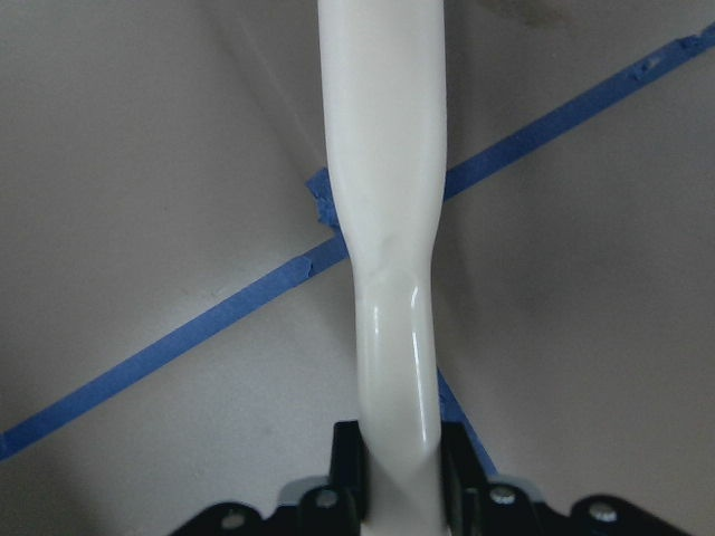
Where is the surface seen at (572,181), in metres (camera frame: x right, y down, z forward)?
(0.086, -0.035, 0.209)

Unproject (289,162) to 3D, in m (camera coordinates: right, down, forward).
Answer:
(-0.029, -0.043, 0.212)

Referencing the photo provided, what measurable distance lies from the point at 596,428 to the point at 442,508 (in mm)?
96

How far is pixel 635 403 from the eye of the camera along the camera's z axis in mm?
210

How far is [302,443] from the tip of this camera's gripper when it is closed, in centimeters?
6.6

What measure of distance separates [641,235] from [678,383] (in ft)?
0.203

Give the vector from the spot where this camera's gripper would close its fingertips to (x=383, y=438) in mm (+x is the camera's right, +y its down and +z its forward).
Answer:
(-5, -10, -14)

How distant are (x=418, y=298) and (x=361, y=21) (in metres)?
0.085

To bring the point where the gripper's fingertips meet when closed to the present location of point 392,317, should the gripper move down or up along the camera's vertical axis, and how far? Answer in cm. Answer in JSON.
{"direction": "up", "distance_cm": 4.3}

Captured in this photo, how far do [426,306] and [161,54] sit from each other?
0.153m

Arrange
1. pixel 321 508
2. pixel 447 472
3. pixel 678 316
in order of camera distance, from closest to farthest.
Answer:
pixel 321 508 → pixel 447 472 → pixel 678 316

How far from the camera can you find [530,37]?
0.686 feet

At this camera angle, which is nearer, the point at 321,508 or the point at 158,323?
the point at 321,508

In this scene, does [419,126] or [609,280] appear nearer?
[419,126]

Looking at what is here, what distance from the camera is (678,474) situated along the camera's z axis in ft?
0.687

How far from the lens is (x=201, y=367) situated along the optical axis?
21.4 cm

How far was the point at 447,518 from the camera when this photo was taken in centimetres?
14.7

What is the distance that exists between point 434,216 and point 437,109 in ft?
0.108

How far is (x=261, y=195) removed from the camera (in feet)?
0.698

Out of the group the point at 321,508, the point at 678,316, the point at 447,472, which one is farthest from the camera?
the point at 678,316

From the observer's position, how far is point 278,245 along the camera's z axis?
0.698ft

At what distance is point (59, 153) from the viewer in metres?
0.215

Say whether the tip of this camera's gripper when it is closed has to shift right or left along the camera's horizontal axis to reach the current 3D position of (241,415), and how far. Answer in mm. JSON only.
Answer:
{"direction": "left", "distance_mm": 60}

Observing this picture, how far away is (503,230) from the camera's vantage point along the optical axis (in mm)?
210

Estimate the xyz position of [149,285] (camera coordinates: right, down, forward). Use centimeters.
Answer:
(-8.7, 0.7, 21.5)

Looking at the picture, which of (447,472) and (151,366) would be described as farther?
(151,366)

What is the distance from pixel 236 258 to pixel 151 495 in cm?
10.5
